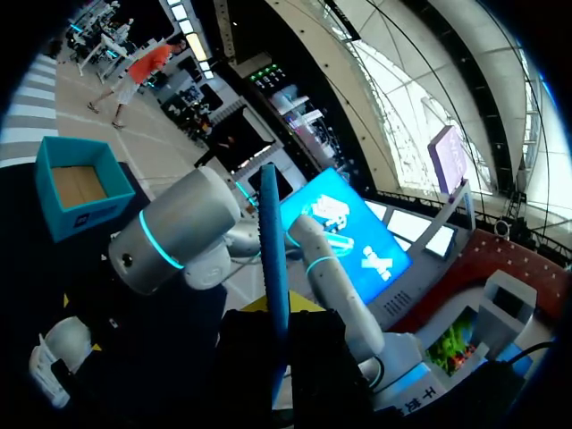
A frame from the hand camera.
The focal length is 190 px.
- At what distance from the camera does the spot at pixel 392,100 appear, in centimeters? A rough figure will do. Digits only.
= 438
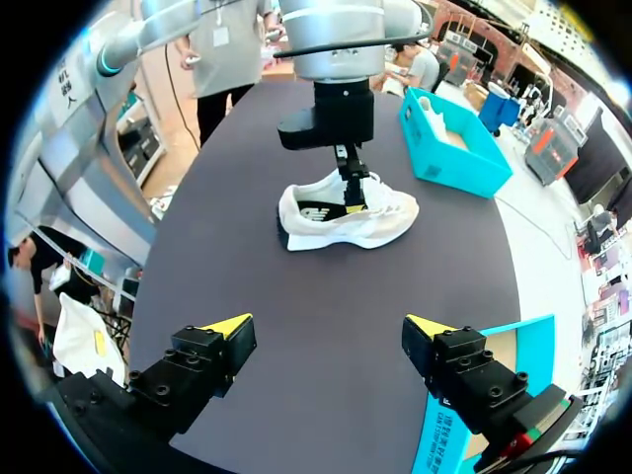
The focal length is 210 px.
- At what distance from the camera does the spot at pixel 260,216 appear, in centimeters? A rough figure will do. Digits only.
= 43
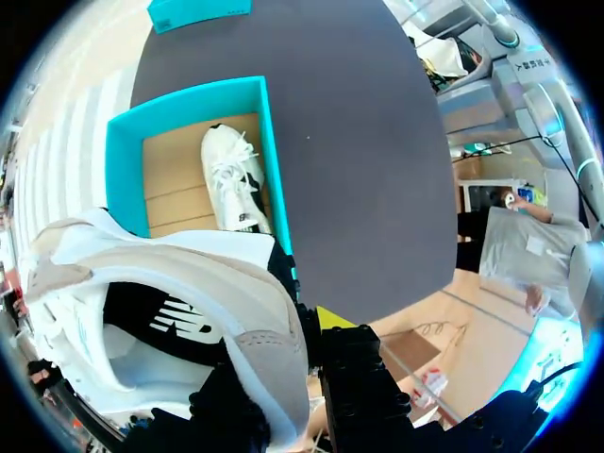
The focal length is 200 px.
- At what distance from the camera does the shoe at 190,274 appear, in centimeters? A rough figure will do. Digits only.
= 7
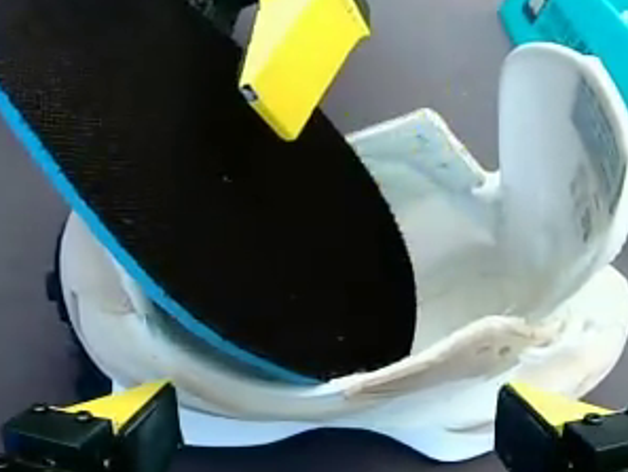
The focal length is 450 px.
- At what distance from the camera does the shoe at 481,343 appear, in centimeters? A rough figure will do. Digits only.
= 11
